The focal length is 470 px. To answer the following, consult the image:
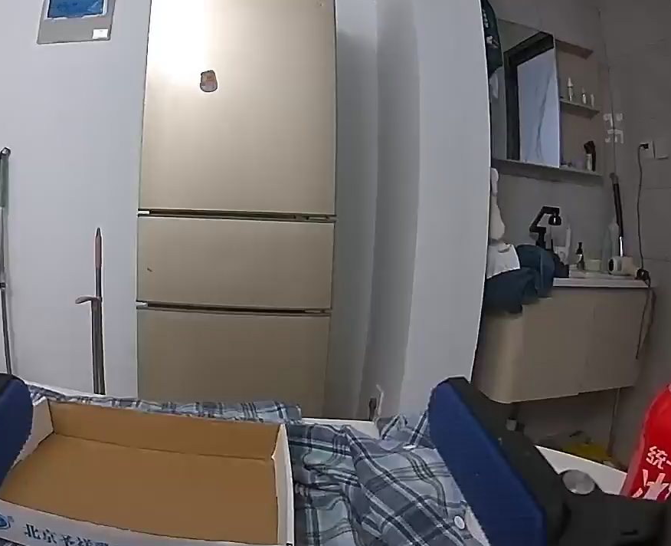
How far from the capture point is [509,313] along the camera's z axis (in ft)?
4.729

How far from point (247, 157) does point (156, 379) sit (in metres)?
0.652

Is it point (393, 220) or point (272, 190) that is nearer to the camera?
point (272, 190)

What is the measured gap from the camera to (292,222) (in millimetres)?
1215

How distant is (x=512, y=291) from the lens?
1.399 m

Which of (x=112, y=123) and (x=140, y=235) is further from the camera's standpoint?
(x=112, y=123)

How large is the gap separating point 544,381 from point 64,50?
217.1 centimetres

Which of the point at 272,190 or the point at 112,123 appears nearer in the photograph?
the point at 272,190

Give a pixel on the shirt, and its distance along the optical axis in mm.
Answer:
[390, 544], 276 mm

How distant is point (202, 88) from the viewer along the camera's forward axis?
113.1 centimetres

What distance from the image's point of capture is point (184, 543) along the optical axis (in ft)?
0.786

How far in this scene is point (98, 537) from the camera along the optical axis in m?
0.231

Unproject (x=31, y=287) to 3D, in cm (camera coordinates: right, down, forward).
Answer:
(-117.3, 7.2, 156.3)

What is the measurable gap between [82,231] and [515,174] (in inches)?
68.92

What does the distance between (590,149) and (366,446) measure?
202.7 centimetres

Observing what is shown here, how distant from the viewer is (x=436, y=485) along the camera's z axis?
1.135ft

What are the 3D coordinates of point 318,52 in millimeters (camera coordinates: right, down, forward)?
(-26, -588, 1173)

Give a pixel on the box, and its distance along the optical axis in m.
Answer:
(152, 490), 0.342 m

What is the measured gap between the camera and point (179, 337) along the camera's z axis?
1.199 m
